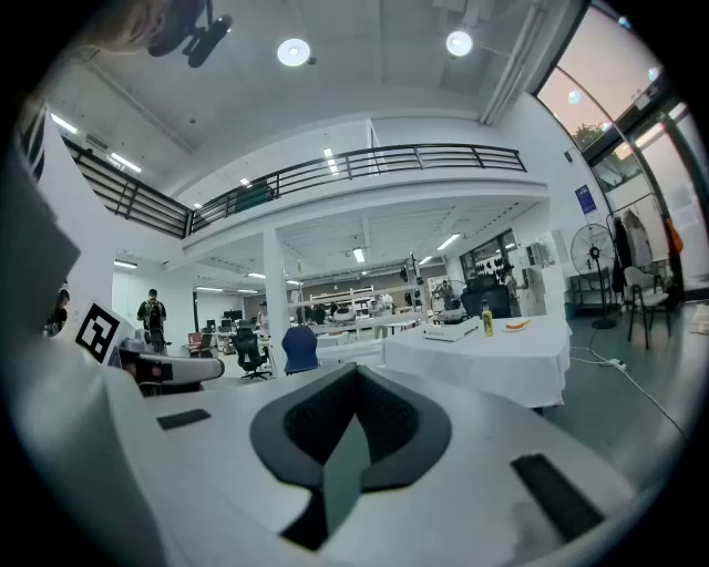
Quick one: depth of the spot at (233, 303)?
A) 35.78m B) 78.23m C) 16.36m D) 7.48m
D
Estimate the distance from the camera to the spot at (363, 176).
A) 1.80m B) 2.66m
B
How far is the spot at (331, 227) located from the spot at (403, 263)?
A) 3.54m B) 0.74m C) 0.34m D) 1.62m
D
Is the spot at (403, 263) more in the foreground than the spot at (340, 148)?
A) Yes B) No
A
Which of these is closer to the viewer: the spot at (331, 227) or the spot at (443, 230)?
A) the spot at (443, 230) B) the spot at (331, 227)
B
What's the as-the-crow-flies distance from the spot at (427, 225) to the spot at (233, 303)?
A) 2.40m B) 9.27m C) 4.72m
B
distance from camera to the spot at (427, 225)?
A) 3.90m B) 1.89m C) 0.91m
A
